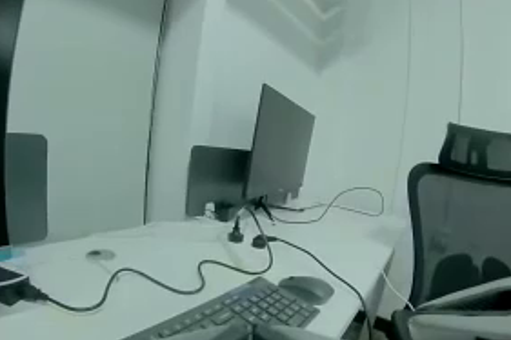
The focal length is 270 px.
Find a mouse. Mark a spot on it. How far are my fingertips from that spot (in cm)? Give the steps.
Where the fingertips would meet: pixel (263, 317), depth ≈ 11.0 cm
Mouse: pixel (313, 291), depth ≈ 47.4 cm
Ahead = object depth - fingertip depth = 47.4 - 11.0 = 36.4 cm
Right of the fingertips ≈ 11.7 cm
Down from the fingertips ≈ 12.9 cm
Total distance = sqrt(ahead^2 + right^2 + down^2) = sqrt(36.4^2 + 11.7^2 + 12.9^2) = 40.4 cm
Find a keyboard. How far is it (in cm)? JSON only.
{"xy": [260, 304], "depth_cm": 41.8}
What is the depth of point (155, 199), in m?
1.02
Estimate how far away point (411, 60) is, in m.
1.34
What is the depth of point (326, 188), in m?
1.67
